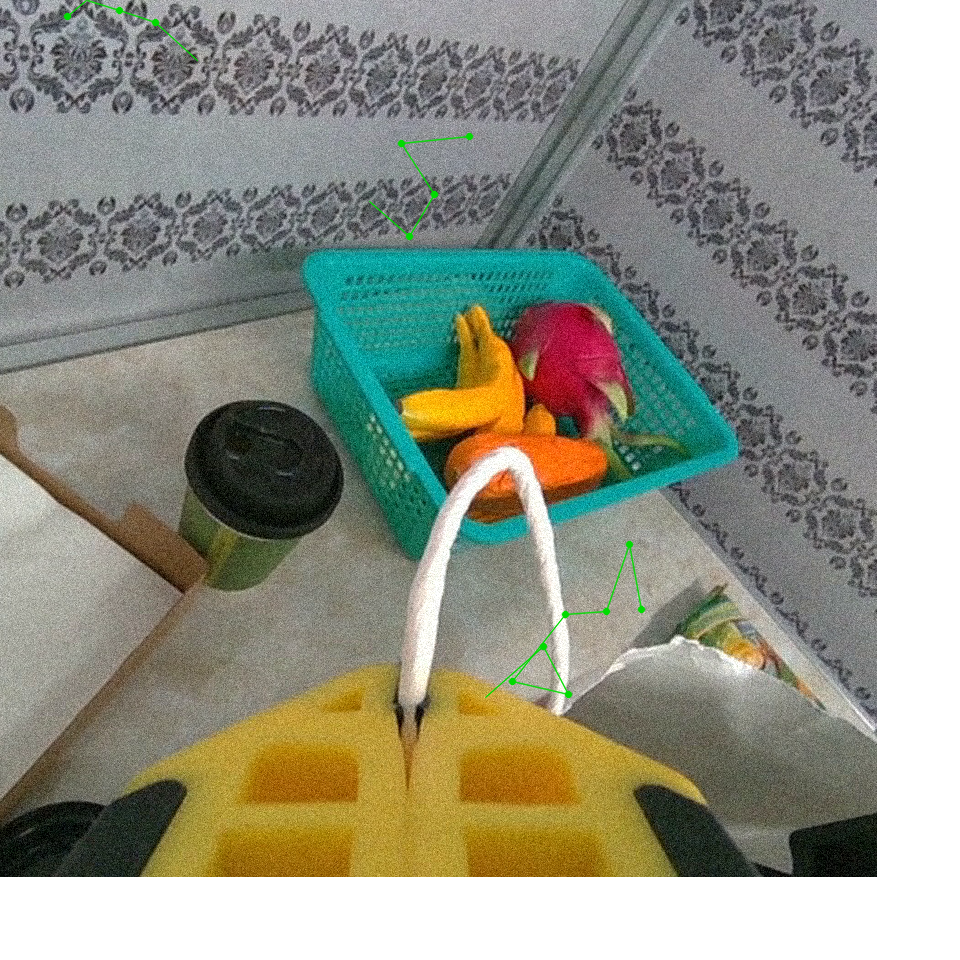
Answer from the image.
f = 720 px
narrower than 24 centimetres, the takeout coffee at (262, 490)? Yes.
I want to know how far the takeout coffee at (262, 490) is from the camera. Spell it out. Thirty-eight centimetres.
